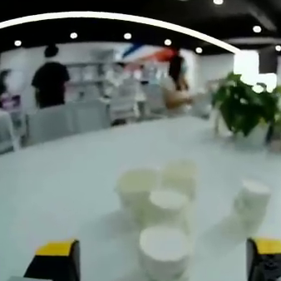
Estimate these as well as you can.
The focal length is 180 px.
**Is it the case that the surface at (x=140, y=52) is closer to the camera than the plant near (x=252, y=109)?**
nope

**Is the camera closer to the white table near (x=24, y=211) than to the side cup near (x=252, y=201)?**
nope

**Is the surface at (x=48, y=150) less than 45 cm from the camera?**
nope

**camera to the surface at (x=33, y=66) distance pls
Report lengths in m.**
3.770 m

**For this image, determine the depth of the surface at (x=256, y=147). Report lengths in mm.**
634 mm

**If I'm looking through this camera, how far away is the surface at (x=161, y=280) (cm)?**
13.5 cm

